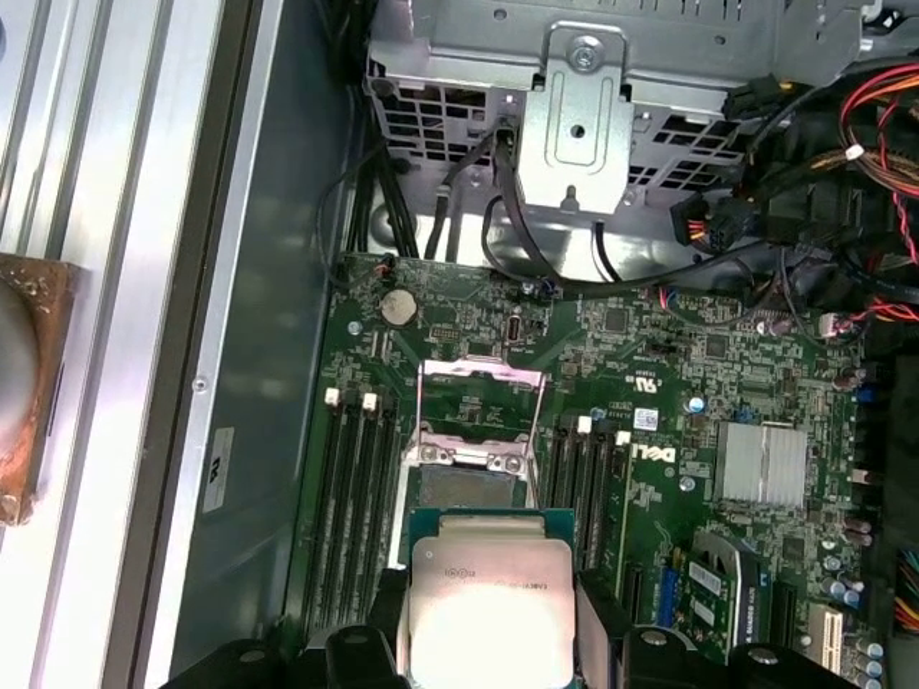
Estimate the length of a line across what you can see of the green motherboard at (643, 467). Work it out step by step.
Actual span ≈ 30.1 cm
Opposite edges: (306, 447), (848, 480)
Span in the image = √((848 - 306)² + (480 - 447)²) = 543 px
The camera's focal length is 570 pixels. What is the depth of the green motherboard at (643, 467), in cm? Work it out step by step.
Distance = focal length × actual span / span in the image = 570 × 30.1 / 543 = 31.6 cm
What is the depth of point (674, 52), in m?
0.252
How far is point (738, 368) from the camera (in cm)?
31.9
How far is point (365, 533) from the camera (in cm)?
31.0
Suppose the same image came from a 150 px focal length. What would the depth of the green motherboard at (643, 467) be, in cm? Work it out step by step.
Distance = focal length × actual span / span in the image = 150 × 30.1 / 543 = 8.3 cm
